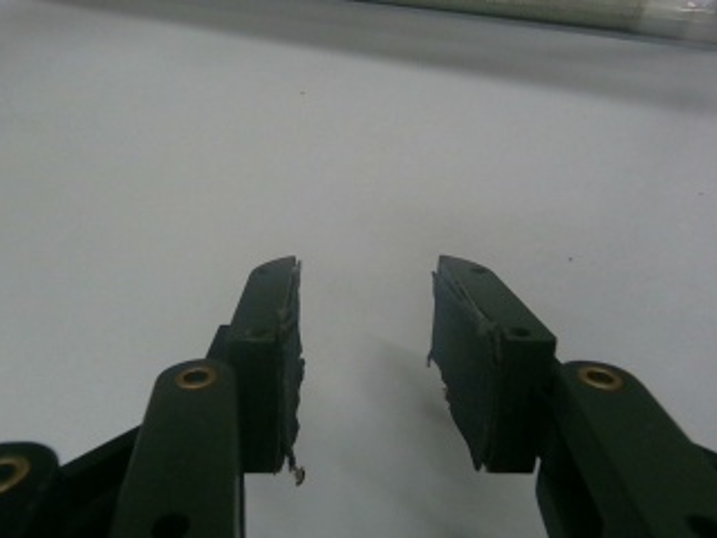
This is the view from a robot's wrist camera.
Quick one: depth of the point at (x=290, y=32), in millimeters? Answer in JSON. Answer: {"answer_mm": 245}
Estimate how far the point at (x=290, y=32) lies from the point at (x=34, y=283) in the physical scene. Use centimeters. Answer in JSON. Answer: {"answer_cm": 16.9}
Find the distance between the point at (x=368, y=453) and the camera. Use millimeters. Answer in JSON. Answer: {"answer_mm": 117}
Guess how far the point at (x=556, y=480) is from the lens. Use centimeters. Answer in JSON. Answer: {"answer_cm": 6.8}
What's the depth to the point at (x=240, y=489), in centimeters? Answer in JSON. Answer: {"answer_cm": 5.2}
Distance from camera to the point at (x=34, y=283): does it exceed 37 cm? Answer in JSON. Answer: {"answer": false}
